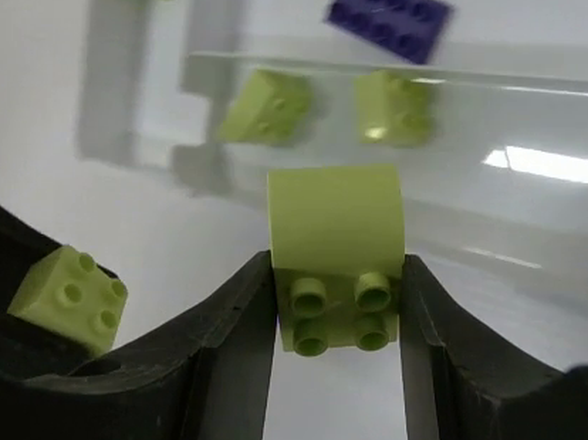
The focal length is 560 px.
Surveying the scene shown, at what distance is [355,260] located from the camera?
137 mm

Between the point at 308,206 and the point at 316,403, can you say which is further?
the point at 316,403

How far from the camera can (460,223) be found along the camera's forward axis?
0.258 m

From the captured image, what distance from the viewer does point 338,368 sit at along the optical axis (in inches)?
12.38

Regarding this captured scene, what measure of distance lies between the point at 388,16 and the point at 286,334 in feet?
0.597

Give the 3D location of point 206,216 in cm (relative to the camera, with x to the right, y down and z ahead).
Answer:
(-5.7, -0.3, 38.4)

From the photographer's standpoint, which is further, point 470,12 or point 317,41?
point 317,41

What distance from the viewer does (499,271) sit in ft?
0.809

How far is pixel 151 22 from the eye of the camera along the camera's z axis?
0.413 m

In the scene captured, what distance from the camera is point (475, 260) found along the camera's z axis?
0.835ft

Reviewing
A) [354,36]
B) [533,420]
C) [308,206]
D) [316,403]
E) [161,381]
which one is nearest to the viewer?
[533,420]

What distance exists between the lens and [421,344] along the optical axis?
0.093m

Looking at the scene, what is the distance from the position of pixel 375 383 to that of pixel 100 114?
10.71 inches

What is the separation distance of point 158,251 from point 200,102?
0.115 meters

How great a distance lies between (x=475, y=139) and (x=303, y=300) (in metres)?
0.148

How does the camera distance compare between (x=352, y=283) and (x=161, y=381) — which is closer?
(x=161, y=381)

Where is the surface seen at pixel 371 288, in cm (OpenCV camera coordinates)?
(1.9, 1.7, 13.5)

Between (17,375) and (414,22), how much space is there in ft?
0.709

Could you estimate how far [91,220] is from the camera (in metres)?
0.480

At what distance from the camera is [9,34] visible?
569 millimetres

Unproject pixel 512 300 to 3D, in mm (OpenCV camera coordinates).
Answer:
(99, 37, 246)

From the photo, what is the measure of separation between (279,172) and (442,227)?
0.467ft

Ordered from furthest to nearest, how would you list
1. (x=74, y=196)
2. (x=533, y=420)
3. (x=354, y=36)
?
1. (x=74, y=196)
2. (x=354, y=36)
3. (x=533, y=420)
